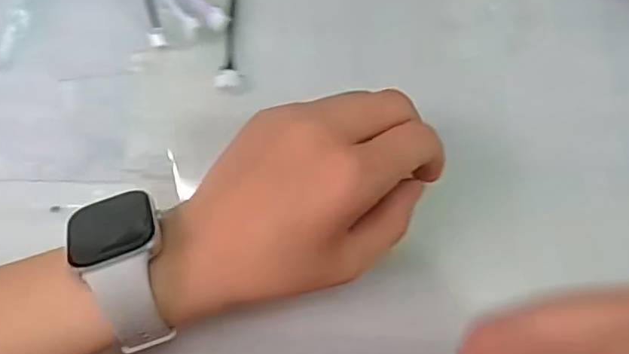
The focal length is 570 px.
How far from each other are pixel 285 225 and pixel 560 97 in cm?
18.7

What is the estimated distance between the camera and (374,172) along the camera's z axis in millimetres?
238

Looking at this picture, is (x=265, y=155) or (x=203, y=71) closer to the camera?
(x=265, y=155)

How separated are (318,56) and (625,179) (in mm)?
167

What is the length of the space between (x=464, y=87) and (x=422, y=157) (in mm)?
103

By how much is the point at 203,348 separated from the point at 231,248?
0.255 ft

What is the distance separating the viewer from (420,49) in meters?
0.339

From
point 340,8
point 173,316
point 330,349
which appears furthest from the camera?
point 340,8

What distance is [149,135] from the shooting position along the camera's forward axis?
0.294 metres

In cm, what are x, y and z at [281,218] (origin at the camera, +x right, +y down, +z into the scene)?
(-1.5, 1.6, 23.3)

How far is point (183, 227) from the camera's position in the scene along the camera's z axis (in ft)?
0.789

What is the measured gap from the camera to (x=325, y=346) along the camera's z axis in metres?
0.293

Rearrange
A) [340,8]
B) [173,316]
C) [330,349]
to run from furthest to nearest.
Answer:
[340,8]
[330,349]
[173,316]

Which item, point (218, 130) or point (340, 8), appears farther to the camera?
point (340, 8)

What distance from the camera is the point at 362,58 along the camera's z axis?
331 millimetres

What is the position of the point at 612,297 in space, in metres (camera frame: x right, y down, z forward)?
(0.068, 0.028, 0.155)

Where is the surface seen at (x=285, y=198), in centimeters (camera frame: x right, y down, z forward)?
(-1.3, 0.8, 23.3)

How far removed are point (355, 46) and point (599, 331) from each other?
0.711 ft

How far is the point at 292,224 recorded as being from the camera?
233 millimetres

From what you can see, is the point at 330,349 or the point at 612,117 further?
the point at 612,117

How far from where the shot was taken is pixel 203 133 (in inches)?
11.76

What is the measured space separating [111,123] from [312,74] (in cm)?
11.4

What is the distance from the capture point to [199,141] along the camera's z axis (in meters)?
0.298
